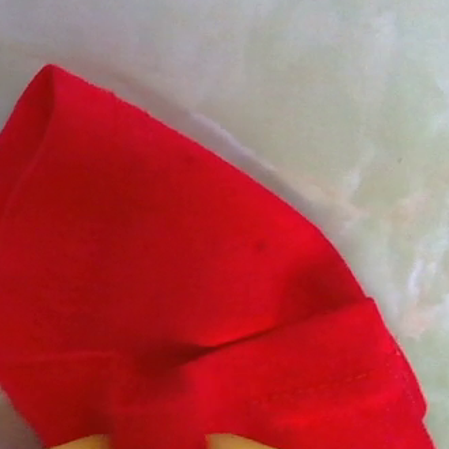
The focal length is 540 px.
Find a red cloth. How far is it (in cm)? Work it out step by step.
Location: (147, 301)
Edge pixels: (38, 432), (330, 244)
Span in pixels = sqrt((330 - 38)^2 + (432 - 244)^2) = 347 px
Real span ≈ 7.1 cm
Distance from the camera = focal length * real span / span in pixels = 540 * 7.1 / 347 = 11.0 cm
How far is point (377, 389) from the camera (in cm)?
11.2
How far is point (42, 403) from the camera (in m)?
0.10
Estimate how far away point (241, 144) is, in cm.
11.5
